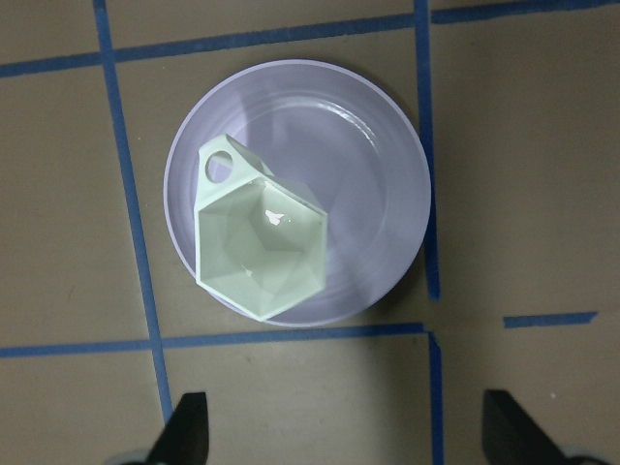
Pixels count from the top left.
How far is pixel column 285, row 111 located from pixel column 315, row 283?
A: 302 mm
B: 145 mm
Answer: B
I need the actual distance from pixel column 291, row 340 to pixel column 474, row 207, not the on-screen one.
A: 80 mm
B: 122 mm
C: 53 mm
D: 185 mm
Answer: D
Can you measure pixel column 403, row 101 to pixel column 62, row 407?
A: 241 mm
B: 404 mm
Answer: B
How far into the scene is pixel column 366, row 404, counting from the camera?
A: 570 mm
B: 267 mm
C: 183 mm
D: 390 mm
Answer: D
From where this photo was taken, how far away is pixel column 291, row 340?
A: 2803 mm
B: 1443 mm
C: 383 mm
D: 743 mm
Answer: C
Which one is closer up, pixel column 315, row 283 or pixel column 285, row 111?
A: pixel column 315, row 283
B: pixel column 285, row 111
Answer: A
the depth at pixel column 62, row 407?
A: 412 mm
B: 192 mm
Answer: A
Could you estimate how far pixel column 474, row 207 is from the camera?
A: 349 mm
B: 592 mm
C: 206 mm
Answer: A
